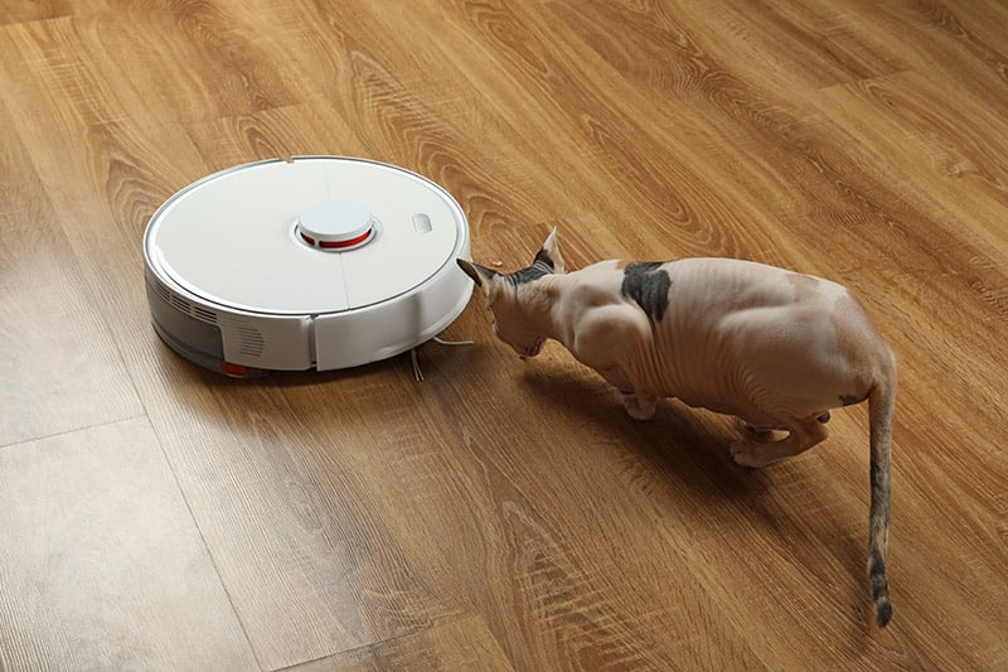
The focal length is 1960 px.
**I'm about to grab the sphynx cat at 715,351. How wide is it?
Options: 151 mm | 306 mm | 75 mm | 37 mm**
151 mm

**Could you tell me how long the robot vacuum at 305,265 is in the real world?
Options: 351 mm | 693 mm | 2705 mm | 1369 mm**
351 mm

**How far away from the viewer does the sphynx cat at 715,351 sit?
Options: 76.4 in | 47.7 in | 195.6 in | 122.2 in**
76.4 in

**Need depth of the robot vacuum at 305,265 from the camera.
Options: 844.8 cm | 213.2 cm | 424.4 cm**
213.2 cm

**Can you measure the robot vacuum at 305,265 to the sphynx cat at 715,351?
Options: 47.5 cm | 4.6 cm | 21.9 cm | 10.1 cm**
47.5 cm

